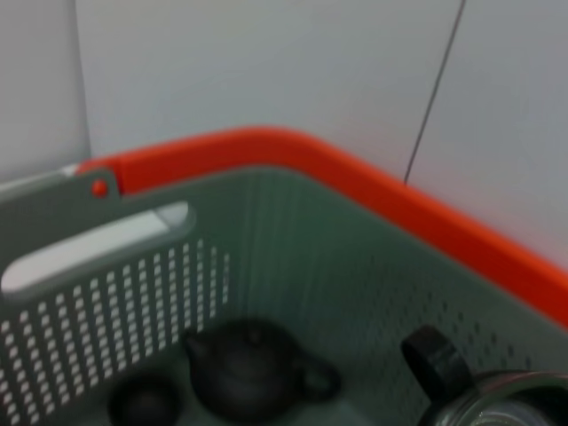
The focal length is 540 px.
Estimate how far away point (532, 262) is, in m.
0.26
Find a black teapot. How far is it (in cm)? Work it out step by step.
Position in the image: (251, 370)
Endpoints: (191, 384), (314, 357)
Apparent size = √((314 − 191)² + (384 − 357)²) = 126 px
True size ≈ 9.1 cm
Distance = focal length × true size / apparent size = 540 × 9.1 / 126 = 39.0 cm
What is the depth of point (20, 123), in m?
0.57
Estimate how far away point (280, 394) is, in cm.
36.9
